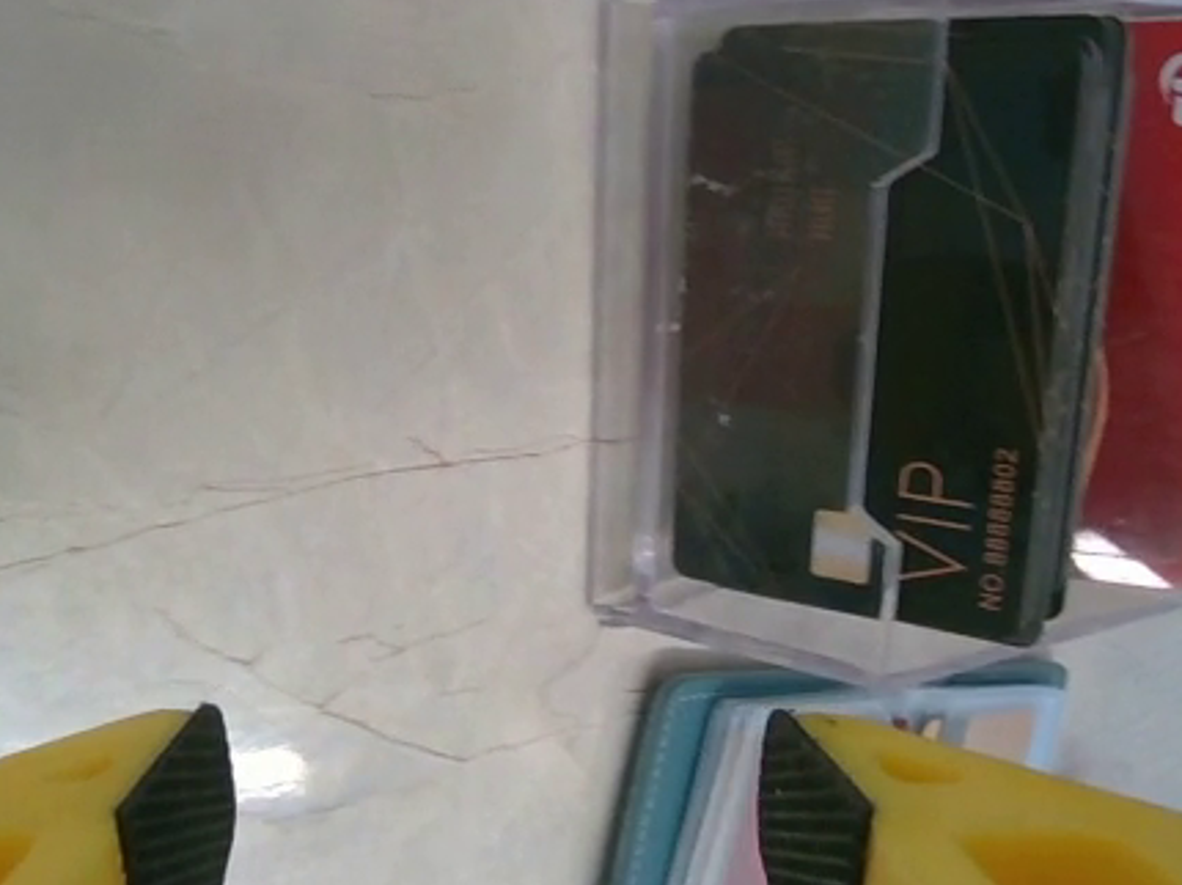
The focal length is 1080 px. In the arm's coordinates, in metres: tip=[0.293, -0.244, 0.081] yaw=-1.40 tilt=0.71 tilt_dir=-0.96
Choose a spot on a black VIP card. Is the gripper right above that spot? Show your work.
Black VIP card: pixel (861, 331)
Spot straight below the gripper: (197, 563)
Error right in the picture ≈ 0.086 m
Error up in the picture ≈ 0.028 m
Picture right, in the arm's axes = (cos(yaw), sin(yaw)) = (cos(-1.40), sin(-1.40)) = (0.170, -0.985)
Picture up, in the arm's axes = (-sin(yaw), cos(yaw)) = (0.985, 0.170)
Move = error right * picture right + error up * picture up = 0.086 * (0.170, -0.985) + 0.028 * (0.985, 0.170) = (0.042, -0.080) m
New position = tip + move = (0.293, -0.244) + (0.042, -0.080) = (0.335, -0.324) m
Distance to move = sqrt(0.042^2 + (-0.080)^2) = 0.090 m
Lined up (within 0.02 m)? 0.090 >= 0.02, so no
